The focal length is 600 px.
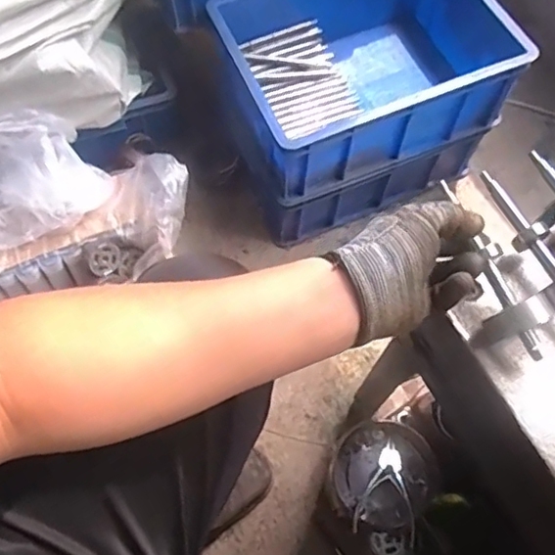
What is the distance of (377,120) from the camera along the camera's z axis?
0.805 meters

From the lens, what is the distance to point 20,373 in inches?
14.50

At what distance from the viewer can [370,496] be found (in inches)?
28.08

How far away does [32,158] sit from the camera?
834mm

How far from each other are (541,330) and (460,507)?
1.392ft

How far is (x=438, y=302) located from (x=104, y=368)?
0.261 meters

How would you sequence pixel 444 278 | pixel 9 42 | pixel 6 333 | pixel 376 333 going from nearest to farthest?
pixel 6 333
pixel 376 333
pixel 444 278
pixel 9 42

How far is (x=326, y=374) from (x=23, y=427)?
23.89 inches

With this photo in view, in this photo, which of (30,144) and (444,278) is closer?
(444,278)

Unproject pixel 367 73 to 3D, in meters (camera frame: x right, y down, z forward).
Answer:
(0.150, -0.340, 1.007)

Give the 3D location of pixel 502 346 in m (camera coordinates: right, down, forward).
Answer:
(0.185, 0.057, 0.496)

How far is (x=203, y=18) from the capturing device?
88.9cm

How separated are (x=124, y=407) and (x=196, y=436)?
0.082 m

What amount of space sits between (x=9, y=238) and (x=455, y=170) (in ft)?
2.446

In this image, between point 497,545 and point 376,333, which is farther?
point 497,545

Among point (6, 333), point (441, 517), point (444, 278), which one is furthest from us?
point (441, 517)

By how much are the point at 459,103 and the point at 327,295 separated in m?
0.582

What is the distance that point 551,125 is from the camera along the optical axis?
1.142 metres

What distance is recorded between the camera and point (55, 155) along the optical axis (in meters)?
0.848

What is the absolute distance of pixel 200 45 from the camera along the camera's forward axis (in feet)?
3.327

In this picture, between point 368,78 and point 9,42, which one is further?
point 368,78

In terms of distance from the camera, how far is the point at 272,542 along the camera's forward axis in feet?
2.719

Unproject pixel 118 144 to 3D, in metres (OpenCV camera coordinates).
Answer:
(-0.273, -0.228, 1.021)
